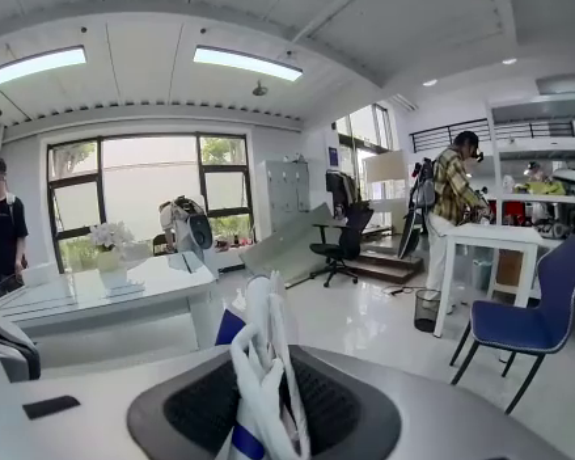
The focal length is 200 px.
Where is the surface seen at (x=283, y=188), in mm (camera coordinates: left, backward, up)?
(64, -3439, 732)

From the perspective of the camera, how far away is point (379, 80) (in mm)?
2490

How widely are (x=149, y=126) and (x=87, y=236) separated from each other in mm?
2008

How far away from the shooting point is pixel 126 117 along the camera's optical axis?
225.3 cm

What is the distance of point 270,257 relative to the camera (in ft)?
9.849

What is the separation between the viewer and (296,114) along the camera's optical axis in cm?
376.3

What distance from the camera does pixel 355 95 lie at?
2.906 m

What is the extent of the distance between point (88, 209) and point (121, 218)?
57.6cm

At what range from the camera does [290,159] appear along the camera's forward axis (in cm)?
354.1

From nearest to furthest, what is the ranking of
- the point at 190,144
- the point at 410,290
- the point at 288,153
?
1. the point at 410,290
2. the point at 190,144
3. the point at 288,153

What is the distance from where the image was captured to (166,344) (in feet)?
1.524

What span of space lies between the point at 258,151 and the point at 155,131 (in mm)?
1892

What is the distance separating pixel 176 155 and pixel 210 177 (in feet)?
2.389

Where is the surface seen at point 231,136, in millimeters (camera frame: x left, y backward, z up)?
(1066, -3636, 1835)

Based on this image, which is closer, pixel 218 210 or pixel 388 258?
pixel 388 258

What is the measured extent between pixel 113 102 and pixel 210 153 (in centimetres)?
183.7

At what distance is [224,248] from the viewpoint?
10.901 feet

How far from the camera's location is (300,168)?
3.632m

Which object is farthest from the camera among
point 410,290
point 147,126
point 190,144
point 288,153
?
point 288,153

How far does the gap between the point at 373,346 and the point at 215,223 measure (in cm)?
318.3

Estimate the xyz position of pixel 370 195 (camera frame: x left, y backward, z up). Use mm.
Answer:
(-2152, -5038, 906)

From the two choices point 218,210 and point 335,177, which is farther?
point 335,177

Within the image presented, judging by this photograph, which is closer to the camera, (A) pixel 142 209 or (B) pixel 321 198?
(A) pixel 142 209
